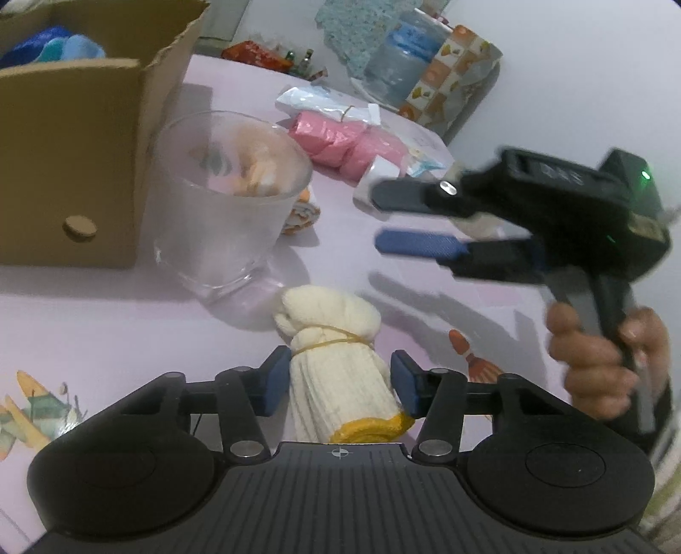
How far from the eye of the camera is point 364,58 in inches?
57.41

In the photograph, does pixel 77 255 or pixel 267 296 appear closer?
pixel 77 255

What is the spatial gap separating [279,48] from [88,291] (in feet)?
8.124

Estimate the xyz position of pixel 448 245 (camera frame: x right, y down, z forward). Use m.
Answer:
(0.067, -0.022, 0.193)

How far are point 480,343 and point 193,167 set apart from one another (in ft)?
0.822

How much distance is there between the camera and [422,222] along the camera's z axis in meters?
0.332

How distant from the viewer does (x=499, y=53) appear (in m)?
0.756

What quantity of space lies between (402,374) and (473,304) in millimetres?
195

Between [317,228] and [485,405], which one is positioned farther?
[317,228]

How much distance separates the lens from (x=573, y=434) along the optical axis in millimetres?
55

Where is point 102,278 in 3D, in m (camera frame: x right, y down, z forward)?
(-0.131, -0.001, 0.138)

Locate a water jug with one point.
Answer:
[399,60]

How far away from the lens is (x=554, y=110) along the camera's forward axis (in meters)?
0.696

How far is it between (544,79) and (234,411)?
44.14 inches

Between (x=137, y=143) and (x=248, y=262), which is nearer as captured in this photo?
(x=137, y=143)

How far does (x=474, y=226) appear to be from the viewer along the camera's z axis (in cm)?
36.1

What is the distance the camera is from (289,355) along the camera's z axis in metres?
0.136

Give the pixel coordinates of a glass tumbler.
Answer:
(230,205)

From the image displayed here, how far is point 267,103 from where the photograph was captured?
35.6 centimetres

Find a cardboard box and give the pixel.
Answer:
[72,171]
